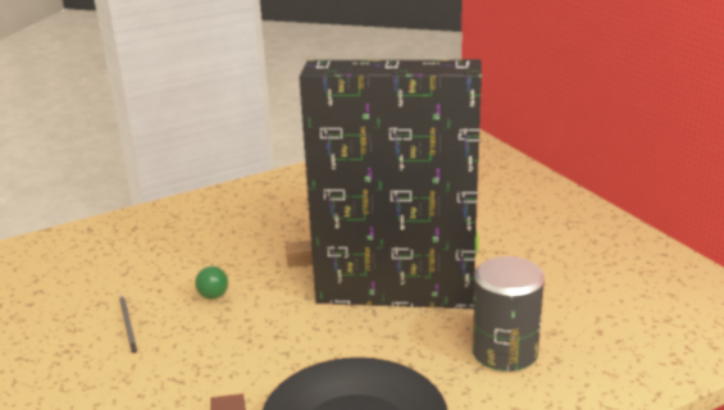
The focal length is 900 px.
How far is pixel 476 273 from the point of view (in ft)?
3.170

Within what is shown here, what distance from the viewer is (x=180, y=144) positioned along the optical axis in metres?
2.200

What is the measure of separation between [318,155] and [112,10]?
1.158 m

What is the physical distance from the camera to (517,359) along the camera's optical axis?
0.971 metres

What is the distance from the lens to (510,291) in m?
0.932

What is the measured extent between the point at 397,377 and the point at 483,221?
1.285ft

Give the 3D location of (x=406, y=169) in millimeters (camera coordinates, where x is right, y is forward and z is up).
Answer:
(50, 1014, 39)

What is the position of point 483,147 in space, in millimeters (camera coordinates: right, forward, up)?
(203, 1508, 95)

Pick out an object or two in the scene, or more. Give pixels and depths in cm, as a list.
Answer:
- can (508, 313): 94.3 cm
- box (392, 180): 102.2 cm

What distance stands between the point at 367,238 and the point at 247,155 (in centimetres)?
128.9

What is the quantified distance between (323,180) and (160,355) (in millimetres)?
277

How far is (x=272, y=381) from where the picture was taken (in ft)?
3.230

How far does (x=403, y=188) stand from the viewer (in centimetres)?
102.6

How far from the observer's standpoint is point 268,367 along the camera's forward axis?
1.007 metres

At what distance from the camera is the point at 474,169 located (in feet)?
3.298
